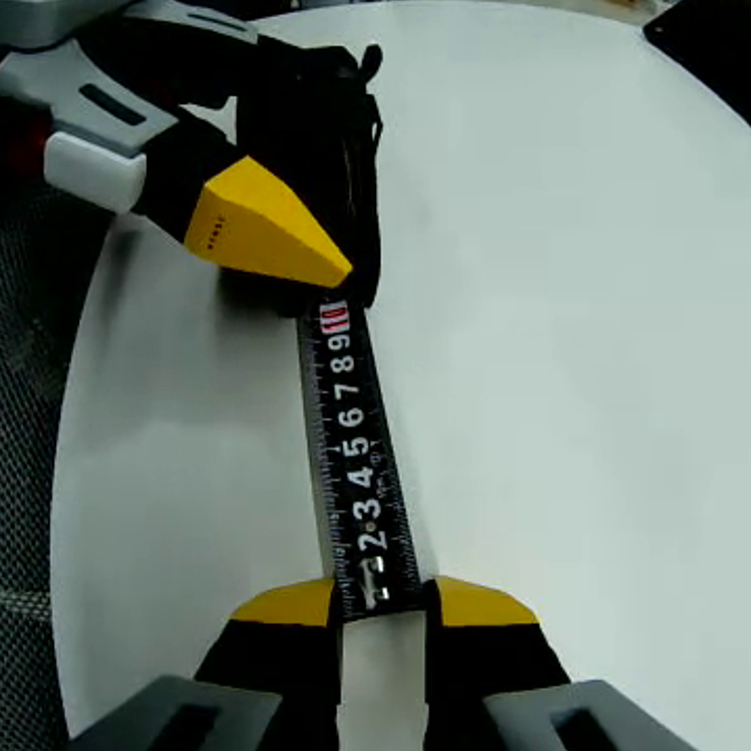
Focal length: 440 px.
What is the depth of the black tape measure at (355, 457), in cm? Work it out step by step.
True size ~ 2.3 cm
Edges: (313, 466), (391, 450)
Size in pixels = sqrt((391 - 313)**2 + (466 - 450)**2) = 80 px
Distance from the camera = focal length * true size / size in pixels = 440 * 2.3 / 80 = 12.6 cm
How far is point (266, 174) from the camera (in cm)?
12.3
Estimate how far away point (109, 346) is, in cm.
16.8
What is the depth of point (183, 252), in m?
0.19
